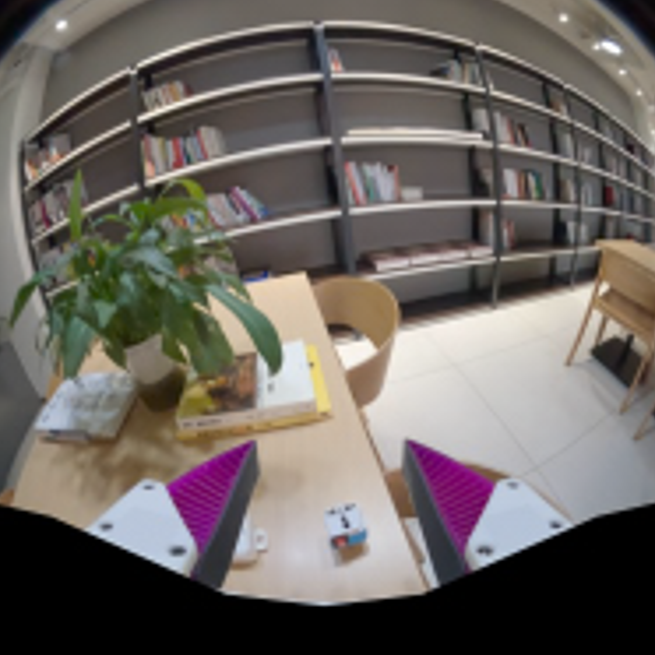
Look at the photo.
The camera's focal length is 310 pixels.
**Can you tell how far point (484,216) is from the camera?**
1.93 metres

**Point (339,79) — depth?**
1.29 metres

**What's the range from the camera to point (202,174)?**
1.63 metres

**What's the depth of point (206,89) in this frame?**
1.36 metres

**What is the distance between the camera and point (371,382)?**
0.64 metres

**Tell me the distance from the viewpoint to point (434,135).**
1.50 metres

